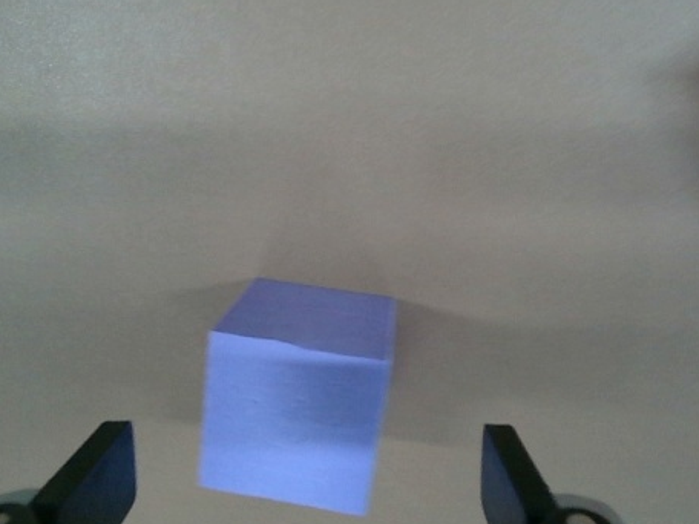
distance from camera to the purple block at (x=301, y=394) (centimetres): 19.5
the purple block at (x=301, y=394) grasp width (centimetres): 6.0
